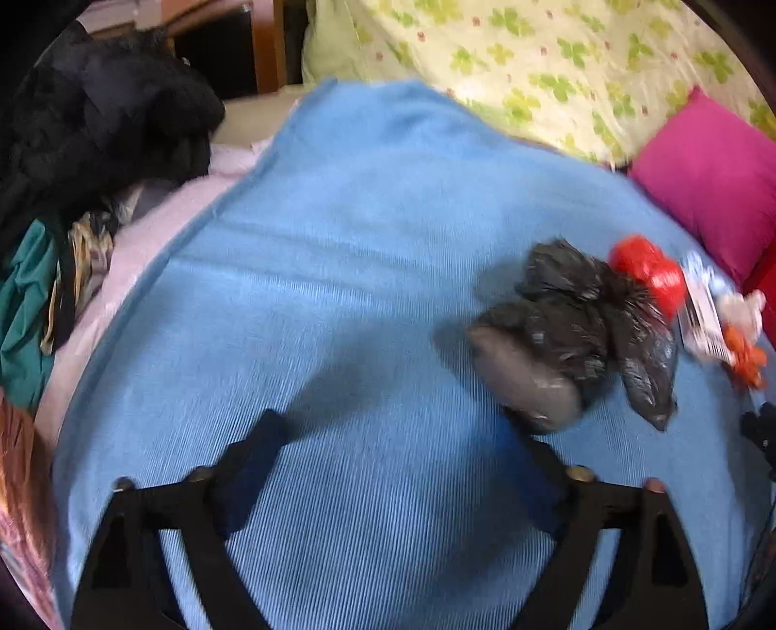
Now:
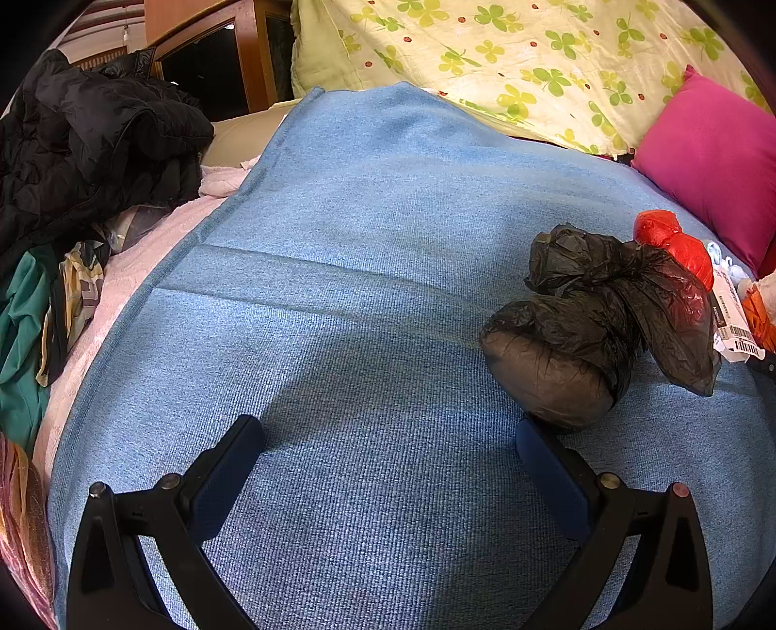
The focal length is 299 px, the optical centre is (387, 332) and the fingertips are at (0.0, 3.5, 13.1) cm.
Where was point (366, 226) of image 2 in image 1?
[379, 213]
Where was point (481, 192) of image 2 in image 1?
[483, 191]
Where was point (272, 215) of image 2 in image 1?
[288, 197]
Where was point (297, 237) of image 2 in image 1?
[314, 218]
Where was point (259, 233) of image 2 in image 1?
[277, 213]
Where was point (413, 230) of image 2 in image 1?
[421, 222]
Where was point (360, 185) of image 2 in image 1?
[371, 175]
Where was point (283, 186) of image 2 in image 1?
[296, 170]
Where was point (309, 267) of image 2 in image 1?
[328, 247]
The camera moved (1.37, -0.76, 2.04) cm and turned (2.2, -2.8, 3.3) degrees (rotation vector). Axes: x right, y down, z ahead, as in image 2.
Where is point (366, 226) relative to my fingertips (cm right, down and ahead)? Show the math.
Match in image 1: (379, 213)
Lens distortion: small
With the camera's turn undone = (379, 213) rotated by (-2.2, 2.8, -3.3) degrees = (387, 226)
Parallax in x = 387 - 366 = 21 px
Pixels from centre = 387 - 387 = 0 px
Depth = (focal length * move right - pixels from centre * move ahead) / parallax = (299 * 1.37 - 0 * 2.04) / 21 = (409.63 - 0) / 21 = 409.63 / 21 = 19.5 cm
Right of the camera: about -1.4 cm
Down from the camera: about -7.3 cm
From the fingertips = (right, down, depth) - fingertips = (-1.4, -7.3, 19.5) - (0.0, 3.5, 13.1) = (-1.4, -10.8, 6.4) cm
Would the fingertips close on that exact spot? no
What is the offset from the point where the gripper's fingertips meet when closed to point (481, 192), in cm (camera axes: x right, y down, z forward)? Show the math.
Match in image 1: (483, 191)
Lens distortion: too large to triangulate
Depth: about 23.4 cm
Right of the camera: about 8.4 cm
Down from the camera: about -12.5 cm
From the fingertips = (right, down, depth) - fingertips = (8.4, -12.5, 23.4) - (0.0, 3.5, 13.1) = (8.4, -16.0, 10.3) cm
Would the fingertips close on that exact spot? no
